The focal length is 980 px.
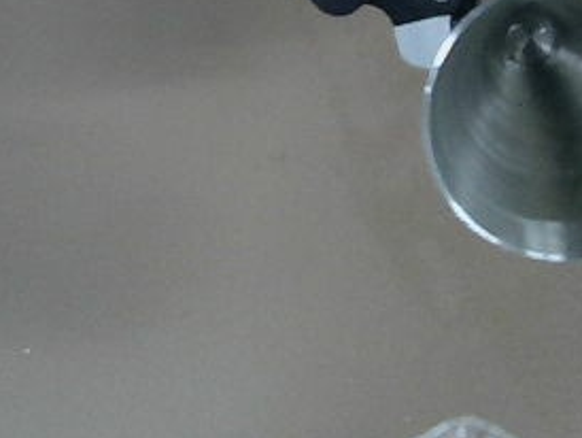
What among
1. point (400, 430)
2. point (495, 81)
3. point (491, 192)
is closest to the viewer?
point (491, 192)

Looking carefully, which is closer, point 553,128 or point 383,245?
point 553,128

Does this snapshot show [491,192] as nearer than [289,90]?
Yes

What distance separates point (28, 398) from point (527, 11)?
10.59 inches

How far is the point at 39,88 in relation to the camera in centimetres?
39.7

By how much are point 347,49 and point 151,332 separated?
132 mm

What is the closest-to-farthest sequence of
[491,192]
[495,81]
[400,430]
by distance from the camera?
[491,192]
[495,81]
[400,430]

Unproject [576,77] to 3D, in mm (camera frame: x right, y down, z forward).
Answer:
(56, -27, 187)

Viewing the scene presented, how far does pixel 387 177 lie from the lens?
1.228 ft

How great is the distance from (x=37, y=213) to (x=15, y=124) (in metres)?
0.04

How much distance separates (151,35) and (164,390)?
0.450ft

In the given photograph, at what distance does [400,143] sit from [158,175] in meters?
0.10

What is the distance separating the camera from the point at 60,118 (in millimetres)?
395

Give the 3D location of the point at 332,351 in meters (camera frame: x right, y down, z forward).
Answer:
(0.016, 0.049, 0.375)

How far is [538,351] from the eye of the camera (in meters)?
0.36

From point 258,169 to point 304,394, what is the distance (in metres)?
0.09

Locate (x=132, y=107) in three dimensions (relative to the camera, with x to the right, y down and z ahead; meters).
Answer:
(-0.062, -0.044, 0.391)

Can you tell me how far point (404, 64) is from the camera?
0.38 meters

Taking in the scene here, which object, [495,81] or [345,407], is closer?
[495,81]

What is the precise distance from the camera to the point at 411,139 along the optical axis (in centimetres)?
37.3

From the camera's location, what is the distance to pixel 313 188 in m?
0.38

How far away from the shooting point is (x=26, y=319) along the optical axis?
393mm

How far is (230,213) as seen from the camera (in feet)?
1.26
